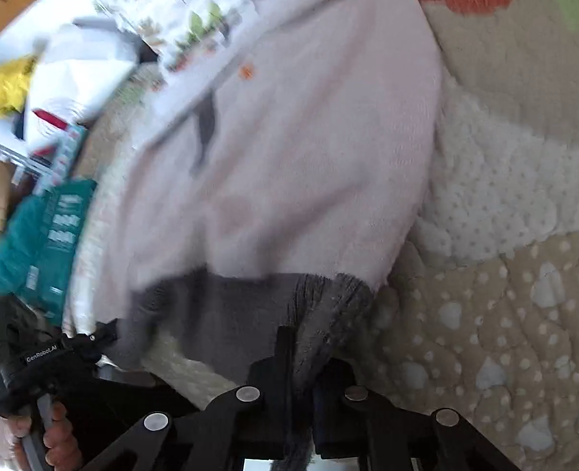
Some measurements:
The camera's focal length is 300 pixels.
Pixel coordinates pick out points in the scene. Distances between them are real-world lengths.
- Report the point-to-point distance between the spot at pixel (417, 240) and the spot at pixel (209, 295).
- Roughly 12.1 centimeters.
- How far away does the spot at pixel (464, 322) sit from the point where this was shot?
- It's roughly 8.9 centimeters from the lens.
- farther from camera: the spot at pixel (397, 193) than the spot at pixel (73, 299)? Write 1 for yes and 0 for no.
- 0
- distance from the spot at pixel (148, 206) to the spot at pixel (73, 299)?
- Straight line: 36.9 centimeters.
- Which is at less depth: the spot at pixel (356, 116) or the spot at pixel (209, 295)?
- The spot at pixel (356, 116) is nearer.
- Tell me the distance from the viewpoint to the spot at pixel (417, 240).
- 10.7 centimeters or so.
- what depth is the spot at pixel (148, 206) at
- I'd say 28.2 centimeters.
